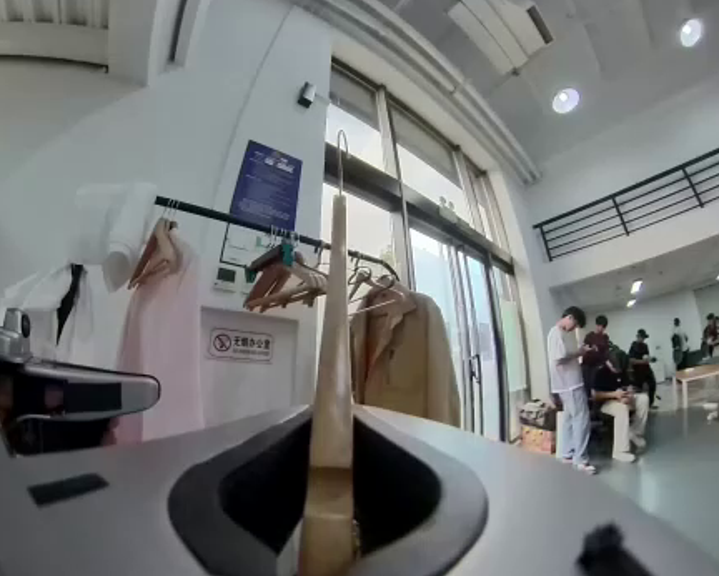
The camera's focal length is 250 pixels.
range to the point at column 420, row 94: 3.1 m.
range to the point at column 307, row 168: 1.3 m.
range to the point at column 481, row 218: 3.7 m.
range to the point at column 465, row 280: 2.8 m.
